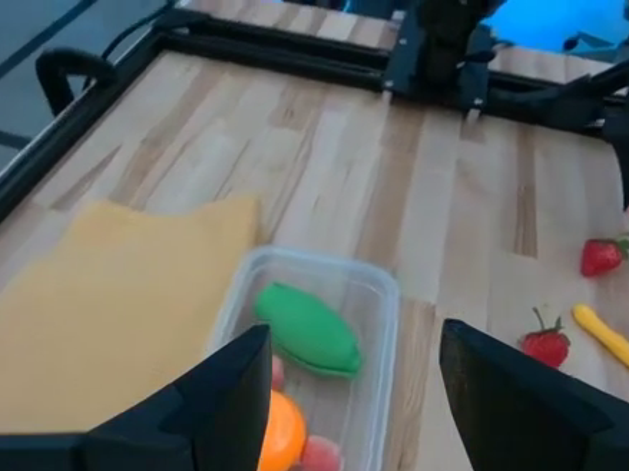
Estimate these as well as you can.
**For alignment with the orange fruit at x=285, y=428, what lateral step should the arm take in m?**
0.03 m to the left

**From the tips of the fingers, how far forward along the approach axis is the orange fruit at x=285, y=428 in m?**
0.14 m

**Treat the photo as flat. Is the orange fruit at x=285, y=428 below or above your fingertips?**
below

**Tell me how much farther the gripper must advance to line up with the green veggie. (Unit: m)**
0.19 m

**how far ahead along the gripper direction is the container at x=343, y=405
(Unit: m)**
0.19 m

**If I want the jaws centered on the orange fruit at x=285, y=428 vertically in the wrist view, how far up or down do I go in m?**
0.14 m down

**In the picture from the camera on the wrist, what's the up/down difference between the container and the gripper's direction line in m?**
0.16 m down

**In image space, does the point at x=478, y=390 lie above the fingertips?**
no

